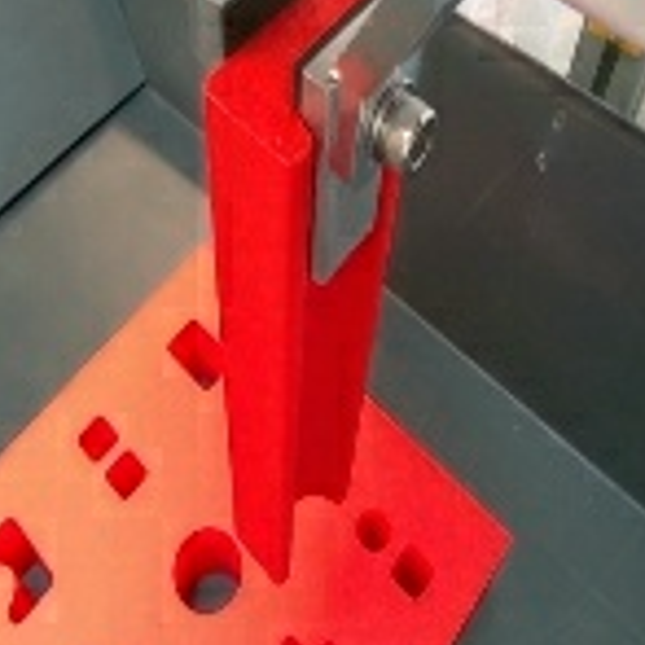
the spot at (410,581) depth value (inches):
14.6
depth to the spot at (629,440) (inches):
16.6
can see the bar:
yes
